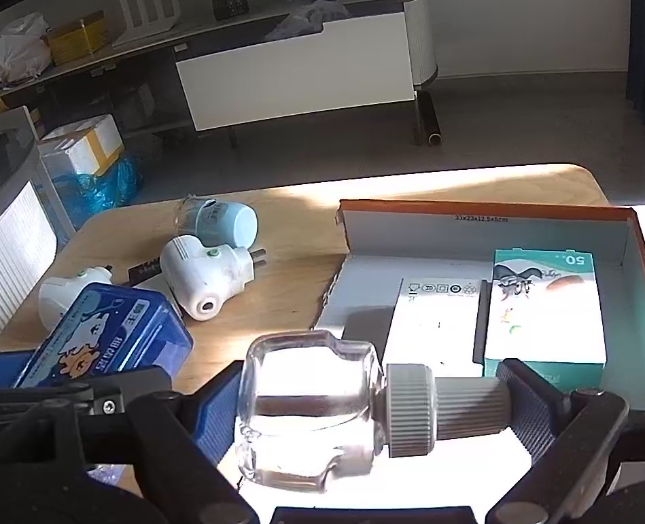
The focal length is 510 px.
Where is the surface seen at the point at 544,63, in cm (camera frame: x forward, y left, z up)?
(142.9, -70.2, 63.8)

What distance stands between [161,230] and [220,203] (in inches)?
4.42

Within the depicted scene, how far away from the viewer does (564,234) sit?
0.33 m

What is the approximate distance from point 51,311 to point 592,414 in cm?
39.2

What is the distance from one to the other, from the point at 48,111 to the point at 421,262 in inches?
58.45

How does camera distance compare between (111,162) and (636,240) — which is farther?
(111,162)

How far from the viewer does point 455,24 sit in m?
1.41

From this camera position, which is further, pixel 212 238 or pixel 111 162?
pixel 111 162

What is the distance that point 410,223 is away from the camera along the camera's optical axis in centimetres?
37.0

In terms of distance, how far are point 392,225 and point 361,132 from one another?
1155 millimetres

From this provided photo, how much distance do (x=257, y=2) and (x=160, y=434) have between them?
1.58 meters

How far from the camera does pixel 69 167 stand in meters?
1.21

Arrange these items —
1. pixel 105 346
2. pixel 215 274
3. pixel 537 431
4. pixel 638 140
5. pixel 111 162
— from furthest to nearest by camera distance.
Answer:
pixel 111 162, pixel 638 140, pixel 215 274, pixel 105 346, pixel 537 431

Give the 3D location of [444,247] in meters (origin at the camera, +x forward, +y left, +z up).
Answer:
(0.369, -0.090, 0.011)

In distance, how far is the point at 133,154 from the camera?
147.1cm

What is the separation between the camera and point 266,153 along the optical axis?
149.2 cm

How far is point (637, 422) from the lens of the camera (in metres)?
0.08

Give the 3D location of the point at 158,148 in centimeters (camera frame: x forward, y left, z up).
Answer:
(161.2, 55.5, 37.3)

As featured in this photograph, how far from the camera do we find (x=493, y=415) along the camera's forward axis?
11.1cm

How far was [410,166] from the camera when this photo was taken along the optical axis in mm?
1269

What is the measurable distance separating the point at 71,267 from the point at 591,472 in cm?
52.5

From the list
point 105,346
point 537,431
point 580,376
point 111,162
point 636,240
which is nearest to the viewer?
point 537,431

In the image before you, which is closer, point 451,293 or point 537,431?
point 537,431
